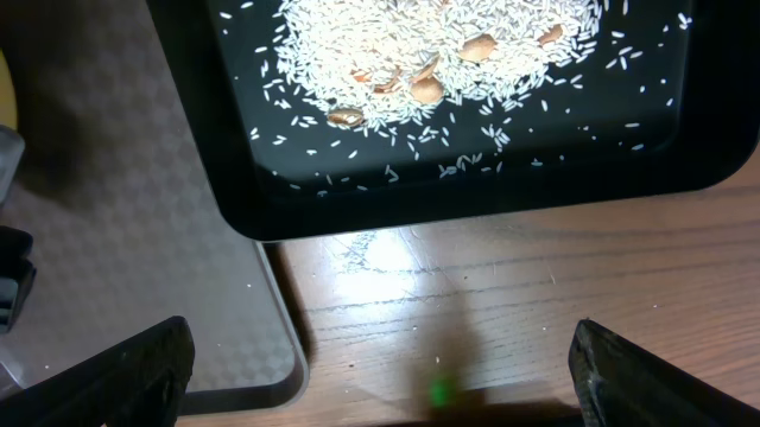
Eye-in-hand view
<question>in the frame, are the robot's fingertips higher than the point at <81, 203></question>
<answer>No.</answer>
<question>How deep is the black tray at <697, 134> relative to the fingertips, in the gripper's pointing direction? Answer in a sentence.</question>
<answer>The remaining forward travel before the fingers are even with the black tray at <697, 134> is 13.2 centimetres.</answer>
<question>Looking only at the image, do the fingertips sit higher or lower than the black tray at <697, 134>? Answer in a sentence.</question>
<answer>In the image, the fingertips appear lower than the black tray at <697, 134>.</answer>
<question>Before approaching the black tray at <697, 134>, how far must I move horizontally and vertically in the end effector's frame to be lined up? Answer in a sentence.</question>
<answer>To center the black tray at <697, 134> on the tool axis, the gripper moves 17.1 centimetres to the right and 2.4 centimetres up.</answer>
